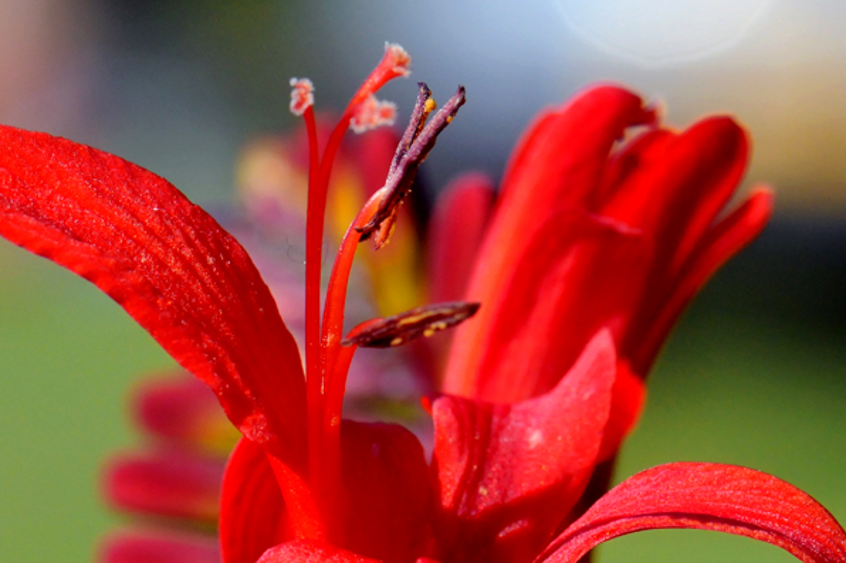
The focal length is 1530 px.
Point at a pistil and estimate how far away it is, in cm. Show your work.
Position in the image: (364, 226)
Opposite edges: (325, 528), (389, 43)
Apparent size = √((389 − 325)² + (528 − 43)²) = 489 px
Actual size ≈ 2.2 cm
Depth = focal length × actual size ÷ apparent size = 1530 × 2.2 ÷ 489 = 6.9 cm
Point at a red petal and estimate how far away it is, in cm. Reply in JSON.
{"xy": [119, 250], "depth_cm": 6.7}
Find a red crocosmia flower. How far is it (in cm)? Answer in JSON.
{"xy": [355, 514], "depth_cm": 7.2}
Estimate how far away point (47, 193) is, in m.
0.07
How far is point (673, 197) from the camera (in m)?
0.08
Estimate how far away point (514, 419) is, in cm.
7.6
